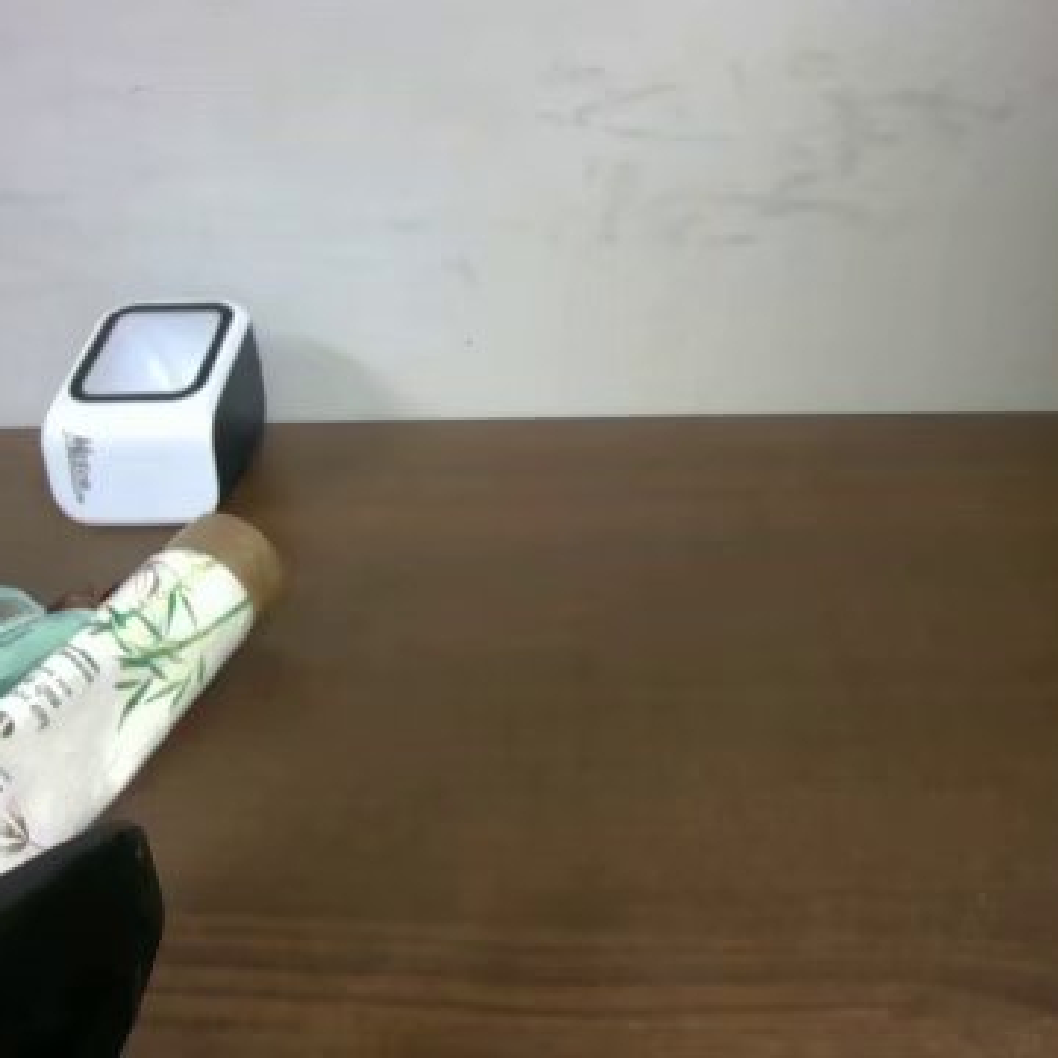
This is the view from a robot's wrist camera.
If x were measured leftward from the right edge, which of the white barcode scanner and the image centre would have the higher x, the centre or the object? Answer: the object
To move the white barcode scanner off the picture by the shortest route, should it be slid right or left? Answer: left
